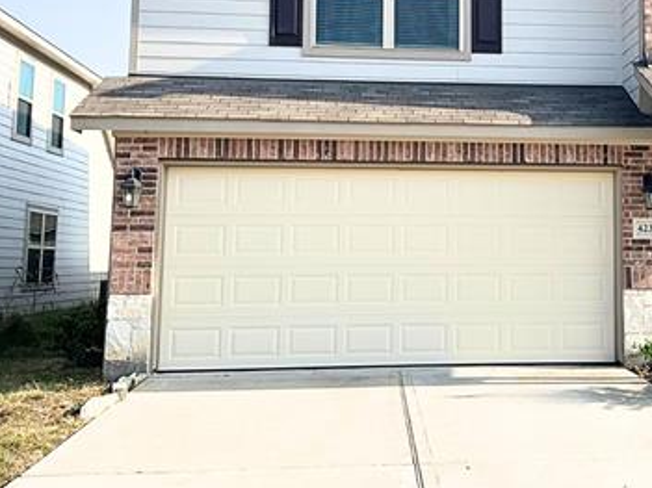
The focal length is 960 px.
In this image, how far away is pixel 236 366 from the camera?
34.6 ft

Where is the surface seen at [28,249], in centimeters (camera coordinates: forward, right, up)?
(1771, -492, -3)

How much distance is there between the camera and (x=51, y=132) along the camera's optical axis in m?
18.4

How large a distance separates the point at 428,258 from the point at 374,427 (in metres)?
3.07

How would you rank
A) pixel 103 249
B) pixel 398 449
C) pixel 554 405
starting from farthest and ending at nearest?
pixel 103 249 → pixel 554 405 → pixel 398 449

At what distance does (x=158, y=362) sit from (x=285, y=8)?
408 cm

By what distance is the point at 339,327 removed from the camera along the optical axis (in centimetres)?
1045

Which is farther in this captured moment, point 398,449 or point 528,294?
point 528,294

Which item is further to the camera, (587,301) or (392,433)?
(587,301)

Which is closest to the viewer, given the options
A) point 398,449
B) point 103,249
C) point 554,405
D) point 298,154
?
point 398,449

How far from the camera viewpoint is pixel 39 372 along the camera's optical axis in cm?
1140

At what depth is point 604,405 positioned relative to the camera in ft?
26.8

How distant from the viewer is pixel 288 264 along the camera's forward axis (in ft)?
34.3

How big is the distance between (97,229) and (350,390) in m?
13.3

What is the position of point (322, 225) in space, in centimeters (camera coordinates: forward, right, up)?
(1041, -3, 20)

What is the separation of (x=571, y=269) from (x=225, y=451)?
15.5ft

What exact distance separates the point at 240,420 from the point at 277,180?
306 centimetres

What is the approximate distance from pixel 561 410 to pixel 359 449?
1972 millimetres

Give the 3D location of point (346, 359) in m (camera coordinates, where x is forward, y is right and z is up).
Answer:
(10.46, 0.24, -1.20)

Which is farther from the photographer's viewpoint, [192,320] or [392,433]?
[192,320]

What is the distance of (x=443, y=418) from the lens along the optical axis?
26.0ft

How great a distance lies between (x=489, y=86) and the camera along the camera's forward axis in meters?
10.9

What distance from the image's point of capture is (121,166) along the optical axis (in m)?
10.4
